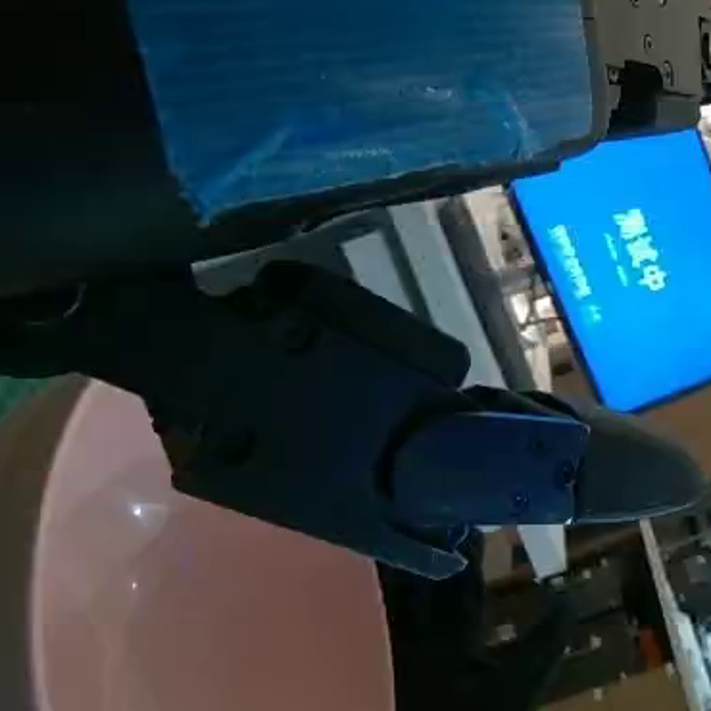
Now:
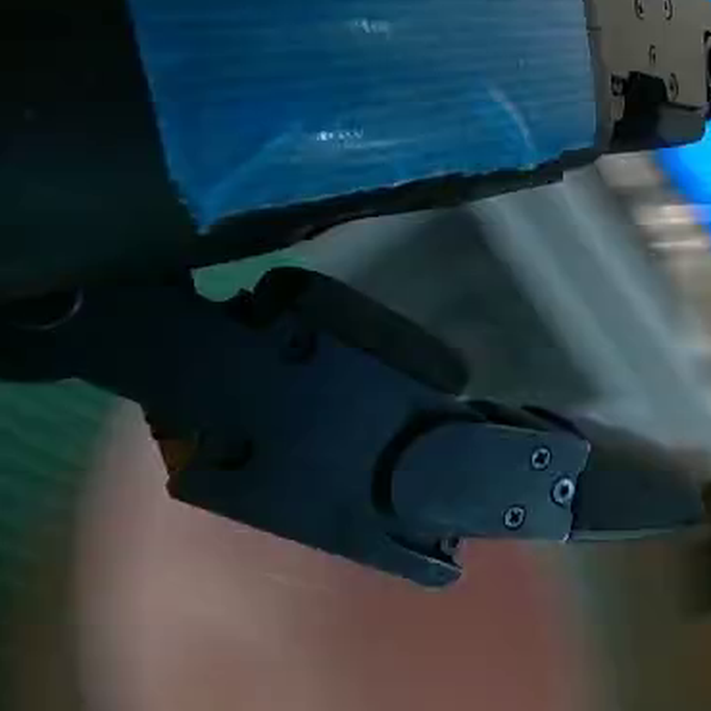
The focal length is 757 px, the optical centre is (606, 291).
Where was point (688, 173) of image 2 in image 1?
[557, 270]
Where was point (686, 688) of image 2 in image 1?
out of view
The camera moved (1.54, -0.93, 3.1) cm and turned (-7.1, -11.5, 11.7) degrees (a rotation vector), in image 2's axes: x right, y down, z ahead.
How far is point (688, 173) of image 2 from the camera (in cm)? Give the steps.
Match in image 1: (557, 270)
Lens distortion: small
Corrected for the turn = (557, 270) rotated by (7.1, 11.5, -11.7) degrees = (696, 170)
Parallax in x = 696 − 688 = 8 px, too small to triangulate
Depth ≈ 132.3 cm
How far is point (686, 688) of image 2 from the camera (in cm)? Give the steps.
Match in image 1: out of view, so can't triangulate
Depth ≈ 261.5 cm
